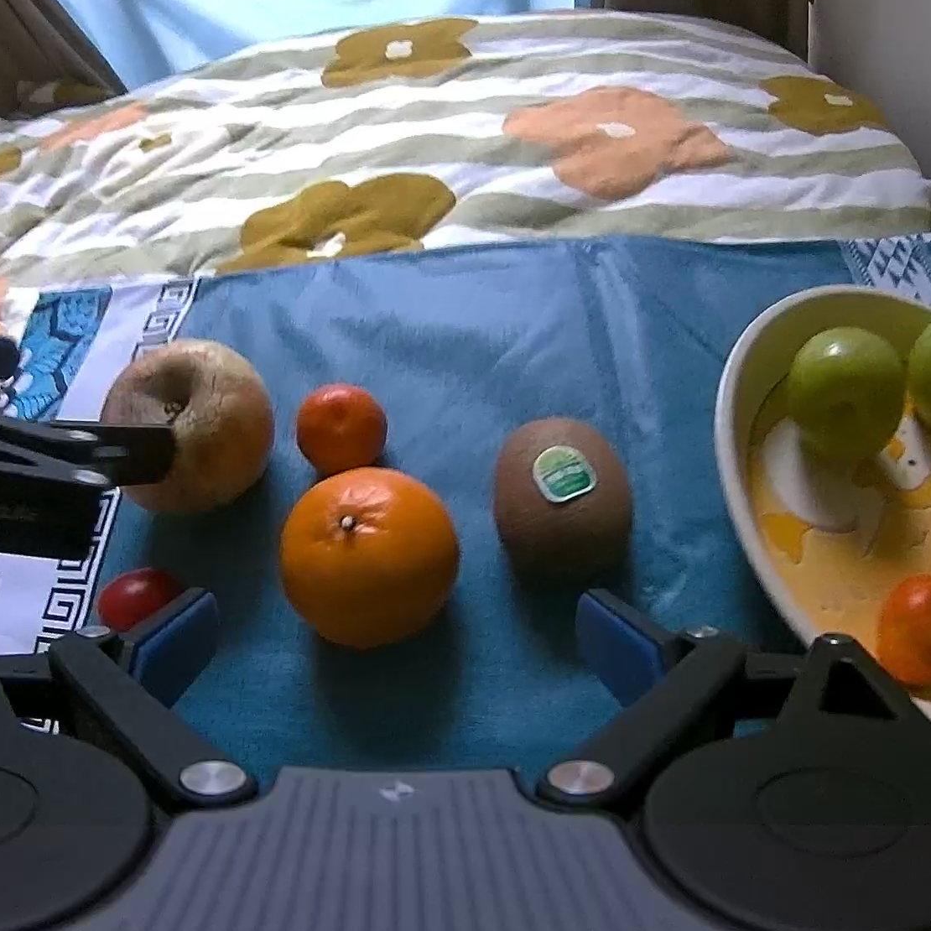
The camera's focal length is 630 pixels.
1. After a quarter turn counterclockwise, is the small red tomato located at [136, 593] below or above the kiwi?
below
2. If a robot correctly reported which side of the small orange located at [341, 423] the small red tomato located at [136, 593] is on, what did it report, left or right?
left
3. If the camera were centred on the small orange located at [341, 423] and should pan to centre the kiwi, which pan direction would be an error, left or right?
left
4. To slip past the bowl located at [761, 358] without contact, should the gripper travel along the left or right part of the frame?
left
